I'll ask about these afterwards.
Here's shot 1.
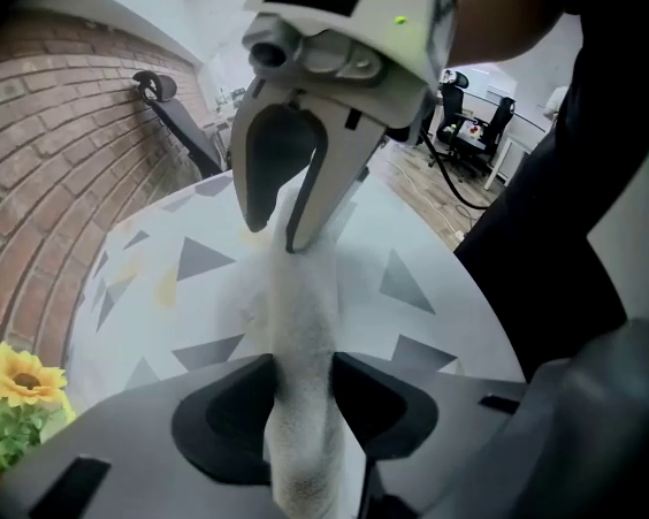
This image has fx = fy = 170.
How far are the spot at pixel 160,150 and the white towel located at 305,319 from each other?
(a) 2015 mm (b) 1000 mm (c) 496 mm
b
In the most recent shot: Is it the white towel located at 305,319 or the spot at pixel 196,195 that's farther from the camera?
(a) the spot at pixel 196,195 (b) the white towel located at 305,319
a
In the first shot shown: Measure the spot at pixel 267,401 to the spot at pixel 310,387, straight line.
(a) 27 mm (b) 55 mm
a
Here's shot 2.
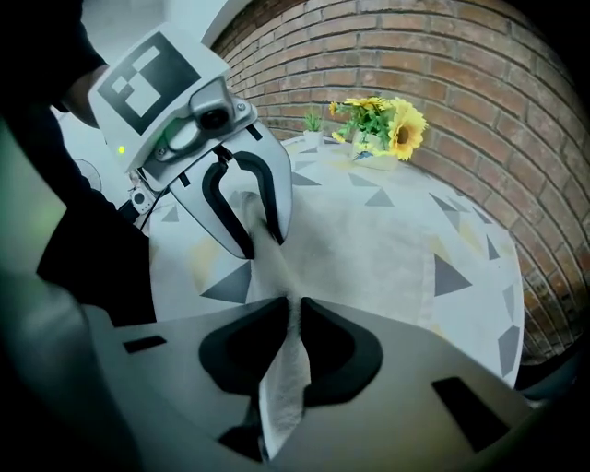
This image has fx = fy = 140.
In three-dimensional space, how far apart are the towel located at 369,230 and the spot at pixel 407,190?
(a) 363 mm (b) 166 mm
b
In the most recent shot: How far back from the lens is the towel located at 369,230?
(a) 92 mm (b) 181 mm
b
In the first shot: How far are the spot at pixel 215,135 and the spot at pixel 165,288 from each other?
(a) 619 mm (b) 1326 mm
b
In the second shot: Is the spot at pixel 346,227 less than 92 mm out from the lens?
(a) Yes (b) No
b
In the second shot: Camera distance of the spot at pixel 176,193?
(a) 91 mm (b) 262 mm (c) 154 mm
a
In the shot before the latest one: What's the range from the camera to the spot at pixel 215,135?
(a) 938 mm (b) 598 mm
a
